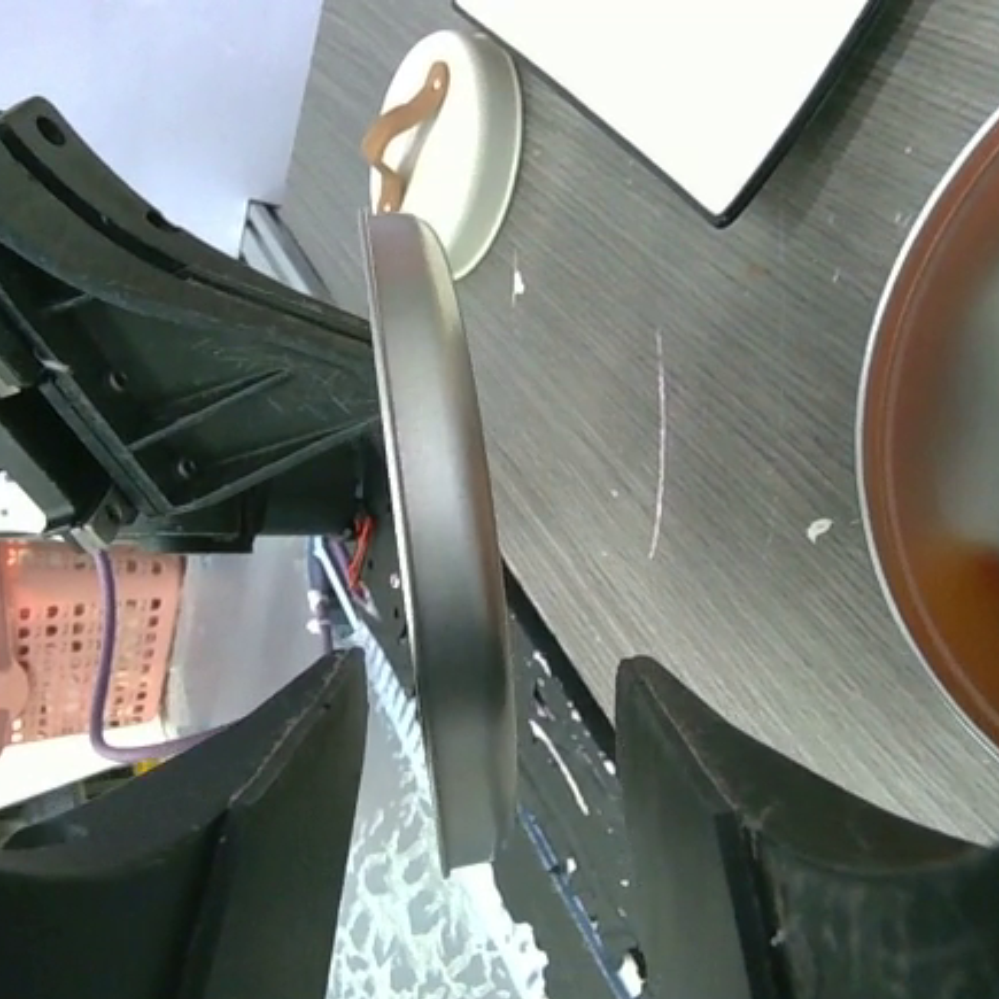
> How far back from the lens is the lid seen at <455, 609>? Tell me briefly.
The lid seen at <455, 609> has a depth from the camera of 125 mm.
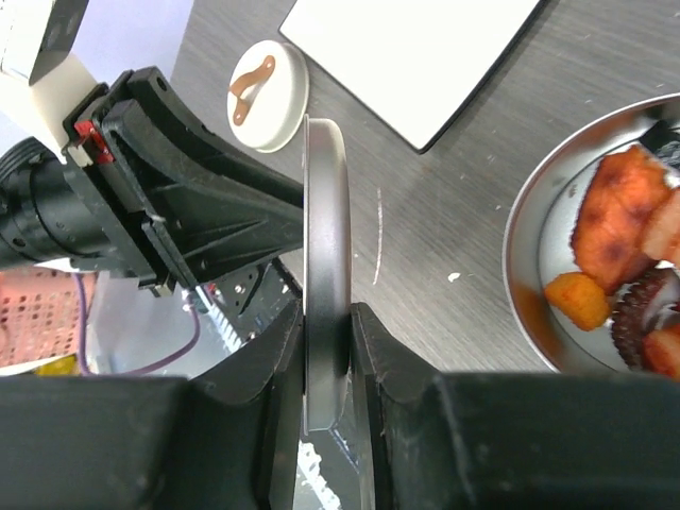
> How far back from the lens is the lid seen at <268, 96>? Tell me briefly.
The lid seen at <268, 96> has a depth from the camera of 404 mm.
